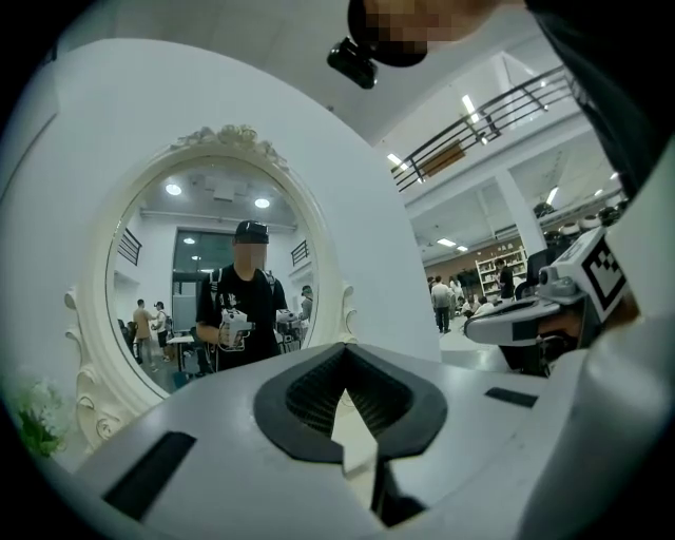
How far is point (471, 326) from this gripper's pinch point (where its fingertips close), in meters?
0.149

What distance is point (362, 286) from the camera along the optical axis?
1.511ft

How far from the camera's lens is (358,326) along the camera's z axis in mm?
405

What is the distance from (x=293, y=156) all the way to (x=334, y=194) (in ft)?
0.587

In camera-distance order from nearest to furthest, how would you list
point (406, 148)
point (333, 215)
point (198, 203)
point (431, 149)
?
point (198, 203), point (333, 215), point (431, 149), point (406, 148)

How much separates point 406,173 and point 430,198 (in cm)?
90.5

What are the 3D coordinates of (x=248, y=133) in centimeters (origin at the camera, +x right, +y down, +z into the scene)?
(-22.8, -34.5, 29.7)

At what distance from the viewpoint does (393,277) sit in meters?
0.583

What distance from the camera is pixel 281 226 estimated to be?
1.245 feet

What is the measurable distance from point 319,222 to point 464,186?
2.709 m

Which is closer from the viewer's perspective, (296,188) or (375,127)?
(296,188)

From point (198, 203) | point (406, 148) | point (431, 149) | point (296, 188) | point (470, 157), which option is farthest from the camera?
point (406, 148)

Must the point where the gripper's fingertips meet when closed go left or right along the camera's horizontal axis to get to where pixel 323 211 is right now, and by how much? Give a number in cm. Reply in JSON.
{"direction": "left", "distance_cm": 5.1}

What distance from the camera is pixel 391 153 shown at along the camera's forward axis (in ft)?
13.146

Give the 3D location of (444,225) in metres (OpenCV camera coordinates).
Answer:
(2.427, -1.017, 3.186)

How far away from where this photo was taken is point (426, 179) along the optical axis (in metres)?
2.323

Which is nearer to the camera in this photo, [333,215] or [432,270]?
[333,215]

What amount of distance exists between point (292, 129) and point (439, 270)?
16.964 ft

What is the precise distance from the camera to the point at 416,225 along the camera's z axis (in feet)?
10.167

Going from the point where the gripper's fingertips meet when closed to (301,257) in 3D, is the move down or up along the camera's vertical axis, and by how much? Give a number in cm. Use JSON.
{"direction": "up", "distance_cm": 8.2}

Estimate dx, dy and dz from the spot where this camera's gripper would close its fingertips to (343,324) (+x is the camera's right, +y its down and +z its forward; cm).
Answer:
(0.3, 7.6, 25.3)

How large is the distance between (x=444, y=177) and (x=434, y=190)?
283mm

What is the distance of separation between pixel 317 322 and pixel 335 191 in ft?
1.360

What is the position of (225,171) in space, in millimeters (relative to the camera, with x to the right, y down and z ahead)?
(-280, -243, 307)

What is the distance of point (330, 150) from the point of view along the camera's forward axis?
1.875 feet

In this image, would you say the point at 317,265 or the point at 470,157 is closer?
the point at 317,265

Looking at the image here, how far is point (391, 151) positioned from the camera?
3935 mm
